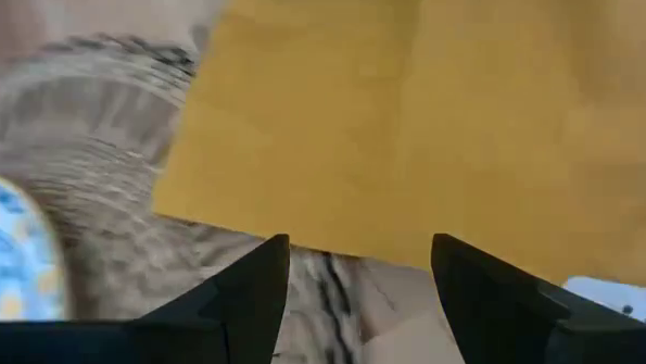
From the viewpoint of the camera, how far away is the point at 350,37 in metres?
0.175

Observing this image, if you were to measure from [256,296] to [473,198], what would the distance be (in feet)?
0.330

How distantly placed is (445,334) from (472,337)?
2.08 inches

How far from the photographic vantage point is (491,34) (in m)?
0.154

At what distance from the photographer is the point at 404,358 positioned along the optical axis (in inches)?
5.15

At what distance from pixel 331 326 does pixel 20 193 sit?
0.174 metres

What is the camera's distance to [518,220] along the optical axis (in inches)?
5.18

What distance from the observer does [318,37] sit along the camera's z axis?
0.180 metres

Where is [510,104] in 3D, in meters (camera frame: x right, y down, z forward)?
(0.077, -0.032, 0.144)

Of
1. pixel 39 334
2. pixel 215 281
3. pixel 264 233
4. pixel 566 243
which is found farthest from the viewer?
pixel 264 233

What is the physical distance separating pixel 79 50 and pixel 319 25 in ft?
0.552

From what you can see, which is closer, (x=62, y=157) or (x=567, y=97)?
(x=567, y=97)

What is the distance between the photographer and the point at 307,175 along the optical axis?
0.527 feet

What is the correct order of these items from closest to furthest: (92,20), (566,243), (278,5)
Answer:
(566,243) < (278,5) < (92,20)

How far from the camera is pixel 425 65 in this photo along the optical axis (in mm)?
159

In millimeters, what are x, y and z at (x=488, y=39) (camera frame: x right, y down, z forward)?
(73, -63, 154)

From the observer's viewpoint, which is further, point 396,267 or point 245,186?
point 245,186

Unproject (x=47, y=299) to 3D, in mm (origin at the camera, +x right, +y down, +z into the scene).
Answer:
(-130, 55, 166)

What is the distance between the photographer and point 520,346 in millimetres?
64

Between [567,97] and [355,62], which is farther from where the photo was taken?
[355,62]

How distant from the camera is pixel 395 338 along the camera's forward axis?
0.133m

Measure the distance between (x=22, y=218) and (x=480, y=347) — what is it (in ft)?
0.715

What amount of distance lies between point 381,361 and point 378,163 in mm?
79
